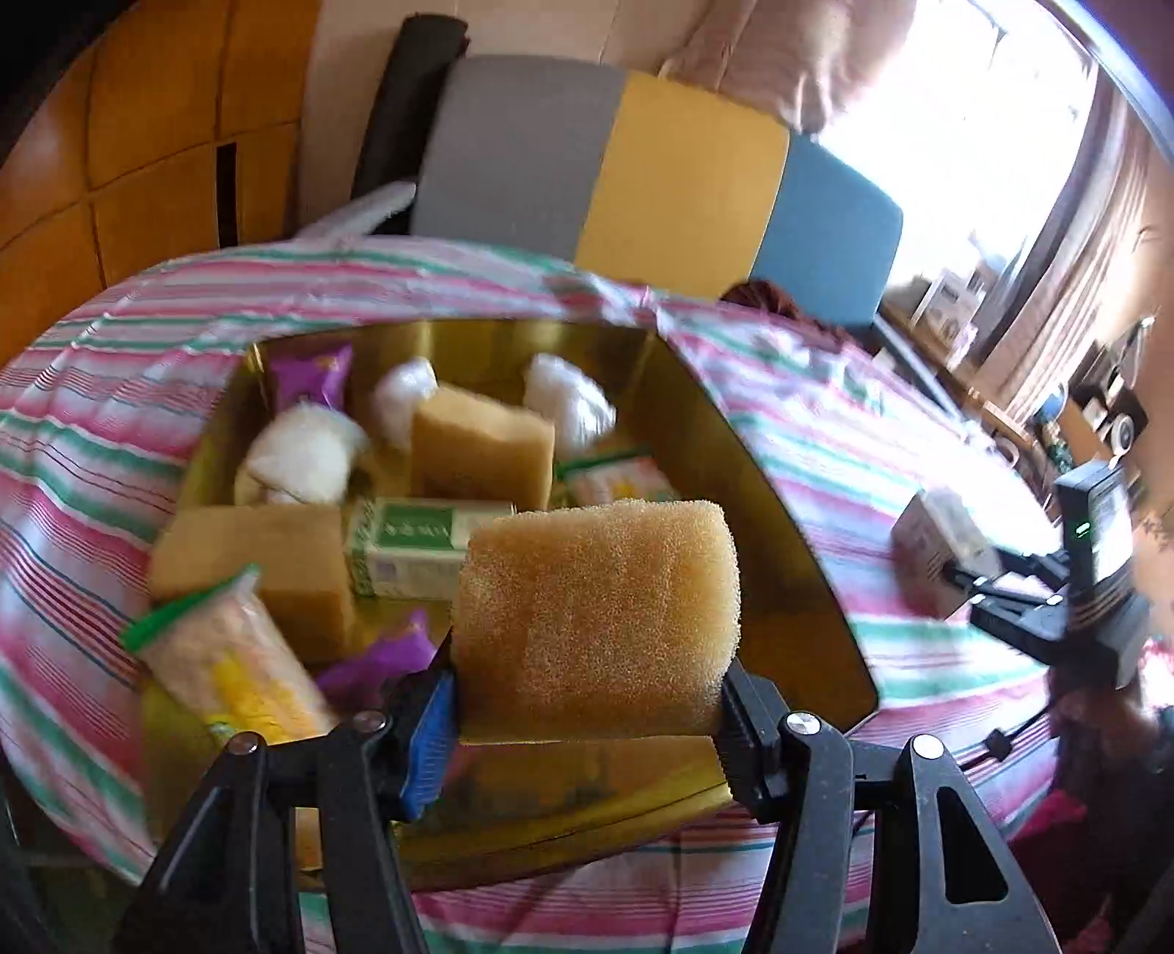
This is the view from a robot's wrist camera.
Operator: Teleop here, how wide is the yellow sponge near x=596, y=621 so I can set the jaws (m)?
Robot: Approx. 0.065 meters
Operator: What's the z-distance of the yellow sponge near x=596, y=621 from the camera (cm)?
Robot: Approx. 9.6 centimeters
